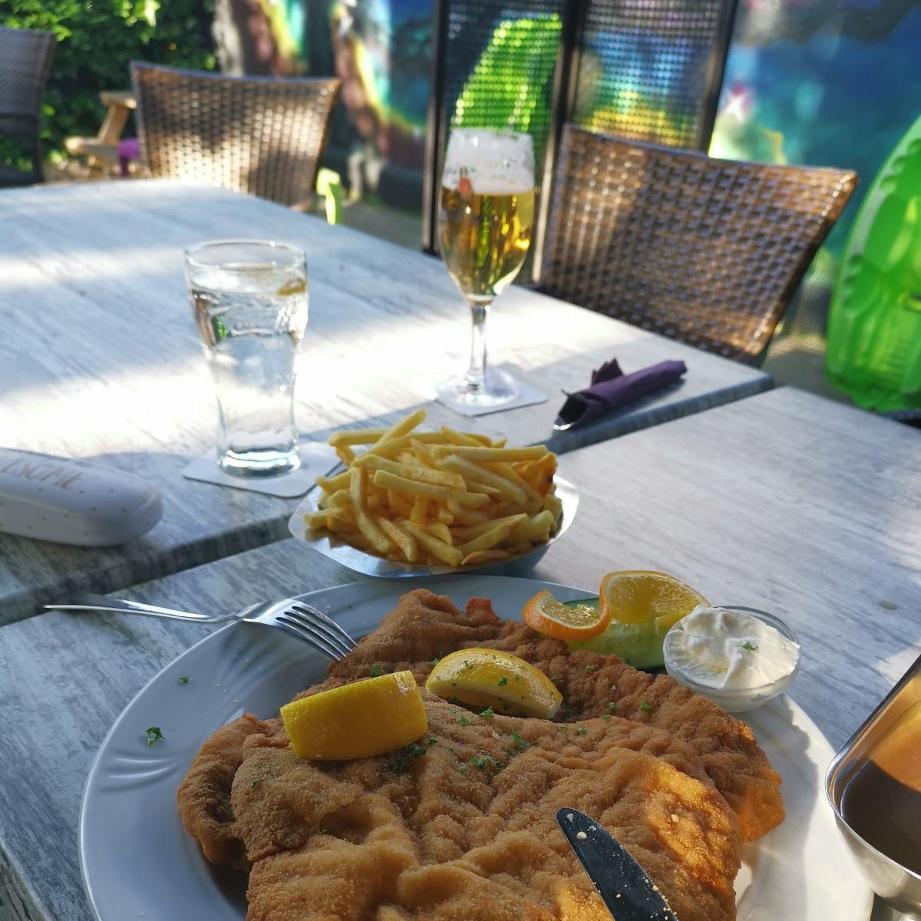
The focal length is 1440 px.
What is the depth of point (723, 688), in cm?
68.4
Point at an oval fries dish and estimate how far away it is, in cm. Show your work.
Location: (432, 501)
Edges: (299, 503), (576, 498)
Size in the image = √((576 - 299)² + (503 - 498)²) = 277 px
Physical size ≈ 15.3 cm
Depth = focal length · physical size / size in the image = 1440 · 15.3 / 277 = 79.5 cm
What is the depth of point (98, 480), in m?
0.812
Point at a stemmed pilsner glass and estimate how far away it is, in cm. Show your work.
Location: (485, 241)
Edges: (477, 407), (491, 130)
Size in the image = √((491 - 477)² + (407 - 130)²) = 277 px
Physical size ≈ 19.4 cm
Depth = focal length · physical size / size in the image = 1440 · 19.4 / 277 = 100.9 cm
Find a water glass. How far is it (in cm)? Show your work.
Location: (252, 347)
Edges: (242, 240), (261, 474)
Size in the image = √((261 - 242)² + (474 - 240)²) = 235 px
Physical size ≈ 14.9 cm
Depth = focal length · physical size / size in the image = 1440 · 14.9 / 235 = 91.3 cm
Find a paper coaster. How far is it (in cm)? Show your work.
Location: (271, 485)
Edges: (186, 478), (337, 463)
Size in the image = √((337 - 186)² + (478 - 463)²) = 152 px
Physical size ≈ 9.6 cm
Depth = focal length · physical size / size in the image = 1440 · 9.6 / 152 = 90.9 cm
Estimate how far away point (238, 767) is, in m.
0.635
